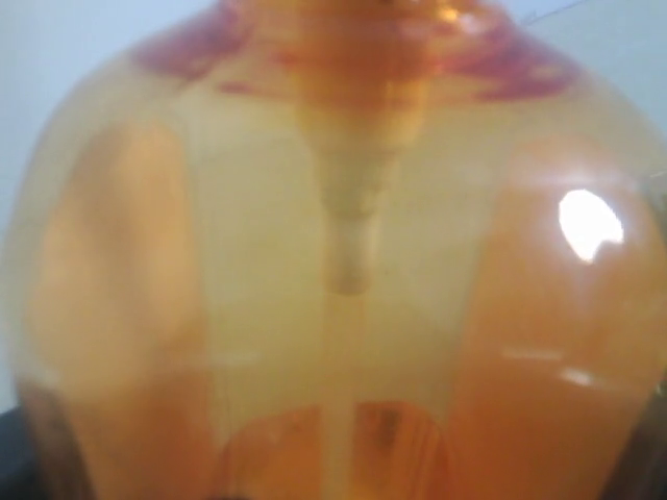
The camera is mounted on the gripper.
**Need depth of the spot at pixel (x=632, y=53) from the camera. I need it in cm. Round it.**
I'd say 45 centimetres.

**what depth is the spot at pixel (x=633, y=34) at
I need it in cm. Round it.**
Approximately 47 centimetres.

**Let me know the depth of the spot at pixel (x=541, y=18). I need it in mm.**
About 493 millimetres from the camera.

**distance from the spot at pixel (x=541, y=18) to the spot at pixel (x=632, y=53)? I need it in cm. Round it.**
Approximately 9 centimetres.

